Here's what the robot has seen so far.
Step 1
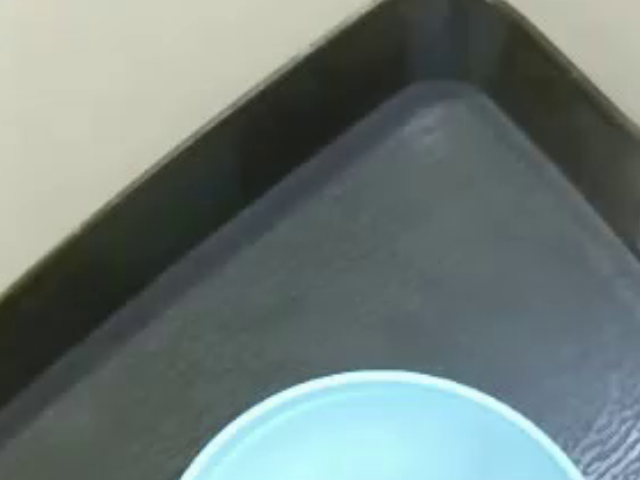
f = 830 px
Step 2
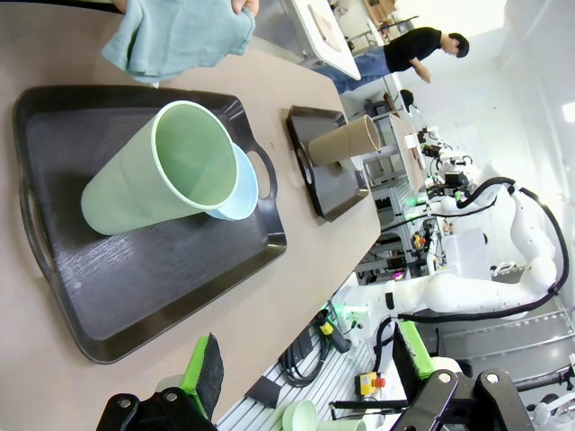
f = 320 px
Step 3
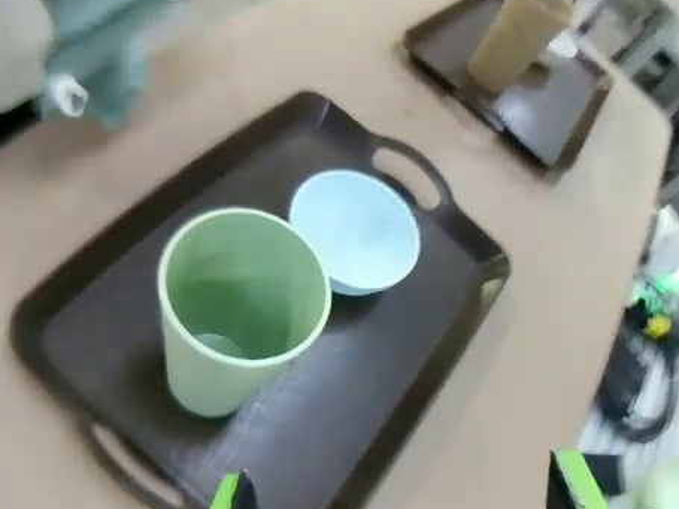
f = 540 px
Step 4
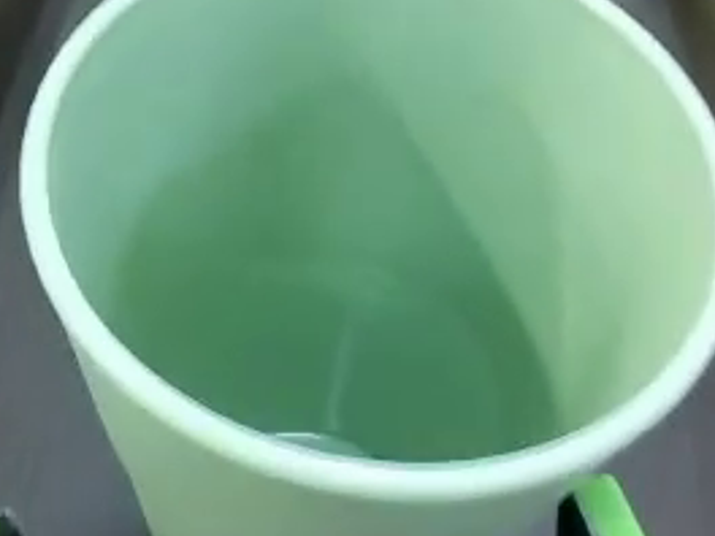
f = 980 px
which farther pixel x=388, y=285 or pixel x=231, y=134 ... Pixel x=388, y=285
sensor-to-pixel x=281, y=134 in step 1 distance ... 26.2 cm
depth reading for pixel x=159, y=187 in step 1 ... 25.4 cm
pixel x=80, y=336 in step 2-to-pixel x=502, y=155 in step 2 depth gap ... 396.8 cm
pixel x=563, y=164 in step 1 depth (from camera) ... 25.4 cm
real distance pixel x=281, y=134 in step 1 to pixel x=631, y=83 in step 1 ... 11.8 cm
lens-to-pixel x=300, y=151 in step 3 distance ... 53.6 cm
